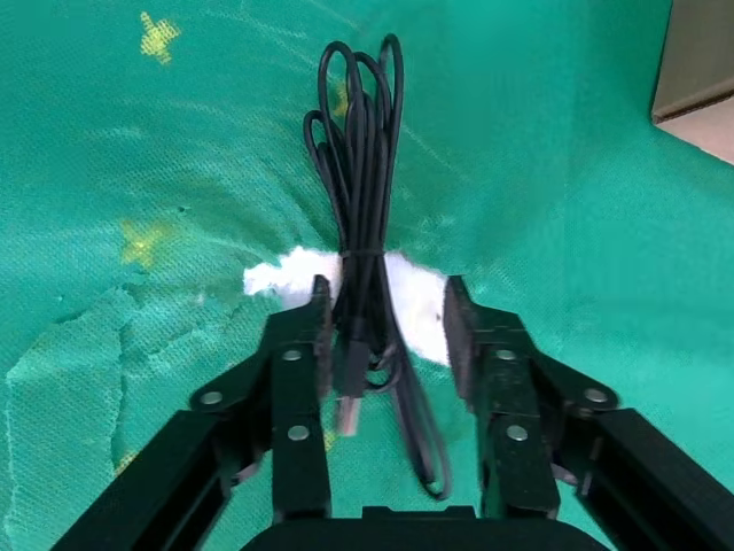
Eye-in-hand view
Query: Say the depth of the spot at [272, 91]. (Unit: m)
Result: About 0.184 meters
Query: Say the depth of the spot at [104, 88]. (Unit: m)
Result: About 0.167 meters
Query: Say the depth of the spot at [613, 300]. (Unit: m)
Result: About 0.230 meters
Query: Say the depth of the spot at [669, 327]. (Unit: m)
Result: About 0.240 meters
Query: Say the depth of the spot at [468, 428]. (Unit: m)
Result: About 0.207 meters
Query: Say the depth of the spot at [125, 55]. (Unit: m)
Result: About 0.169 meters
